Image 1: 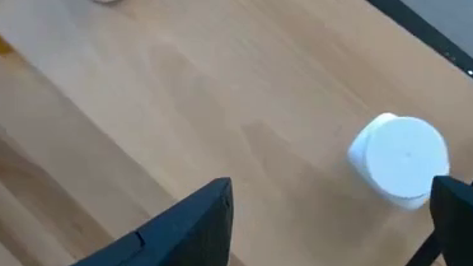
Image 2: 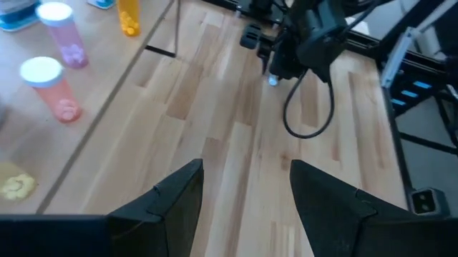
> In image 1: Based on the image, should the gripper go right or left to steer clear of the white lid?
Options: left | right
left
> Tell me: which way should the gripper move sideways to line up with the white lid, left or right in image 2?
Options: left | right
left
